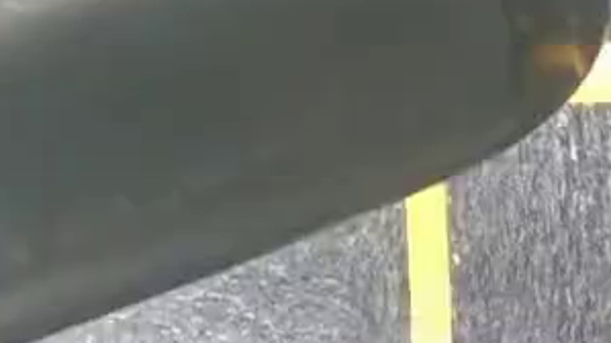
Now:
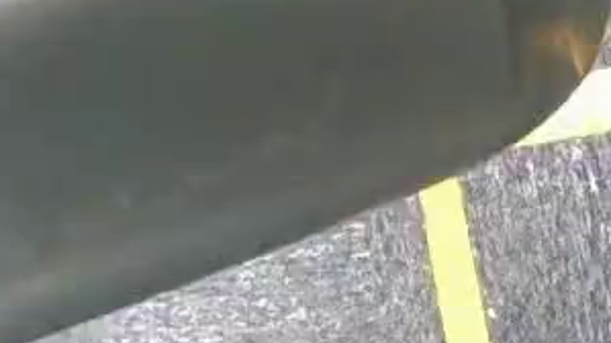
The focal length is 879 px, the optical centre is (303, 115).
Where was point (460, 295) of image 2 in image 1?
[429, 236]
